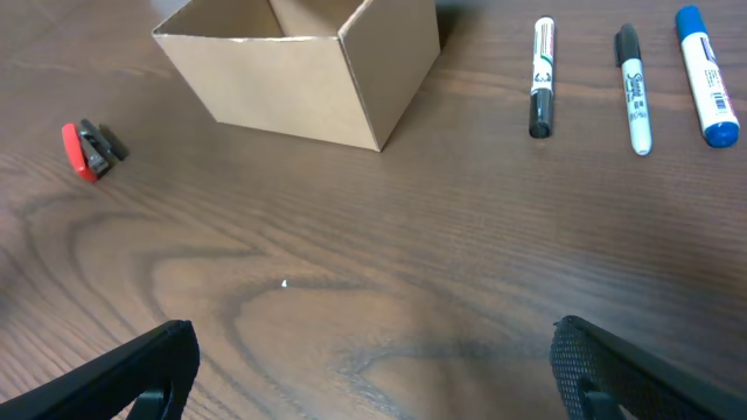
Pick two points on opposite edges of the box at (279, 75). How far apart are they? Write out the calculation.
Actual size ≈ 21.3 cm
Edges: (182, 75), (425, 75)
Size in the image = 425 - 182 = 243 px
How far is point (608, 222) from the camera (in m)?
0.216
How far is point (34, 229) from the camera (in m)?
0.362
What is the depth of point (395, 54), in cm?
28.6
